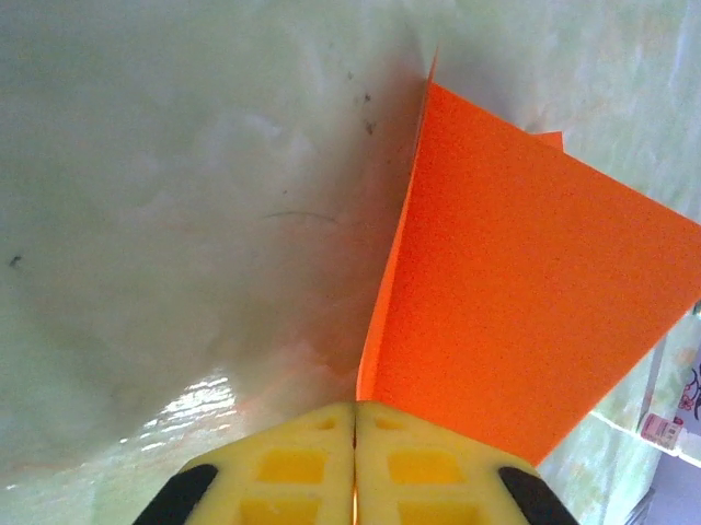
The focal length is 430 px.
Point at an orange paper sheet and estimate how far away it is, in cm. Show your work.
Pixel: (537, 276)
Endpoints: (395, 239), (659, 336)
Size in pixels = √((659 − 395)² + (336 − 239)²) = 281 px
Real size ≈ 8.2 cm
Distance from the camera = focal length × real size / size in pixels = 430 × 8.2 / 281 = 12.5 cm
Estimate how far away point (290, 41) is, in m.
0.090
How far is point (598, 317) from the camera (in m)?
0.124
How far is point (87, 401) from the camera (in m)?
0.082
